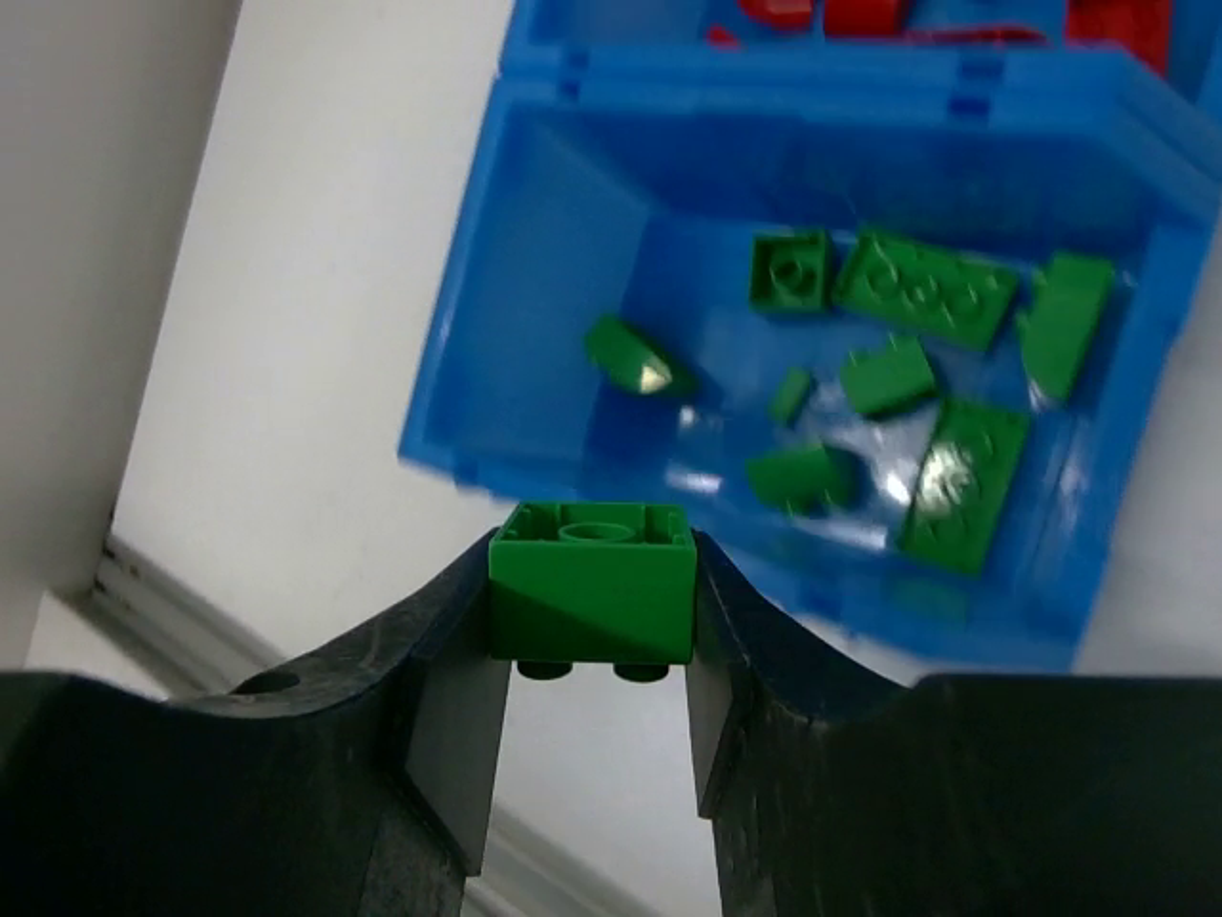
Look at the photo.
In the picture, would the blue bin @ (621, 195) be moved right or left to get to the tiny green brick @ (888, 381)? right
Moving the green lego @ (923, 287) toward the blue bin @ (621, 195): is that a move to the left or to the right in this view? left
Does the tiny green brick @ (888, 381) span more than 0.01 metres in width? yes
For grasp planning: is the width of the green lego @ (923, 287) less than 0.07 metres? yes
